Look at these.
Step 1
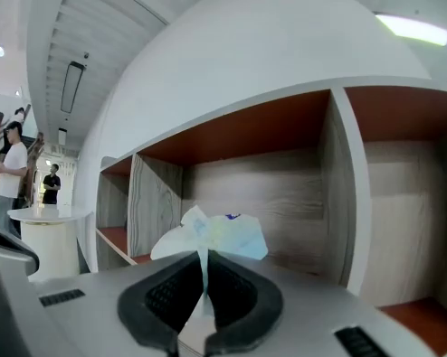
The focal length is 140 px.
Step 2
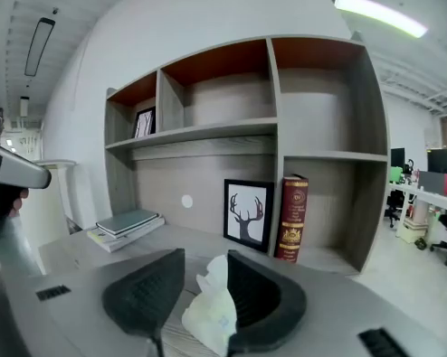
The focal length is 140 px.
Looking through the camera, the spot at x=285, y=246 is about 25cm away.
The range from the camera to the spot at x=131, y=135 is 54cm.
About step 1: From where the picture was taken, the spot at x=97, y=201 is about 36cm away.
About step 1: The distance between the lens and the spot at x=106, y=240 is 27cm.
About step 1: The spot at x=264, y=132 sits 18cm from the camera.
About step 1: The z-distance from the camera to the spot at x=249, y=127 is 17cm.
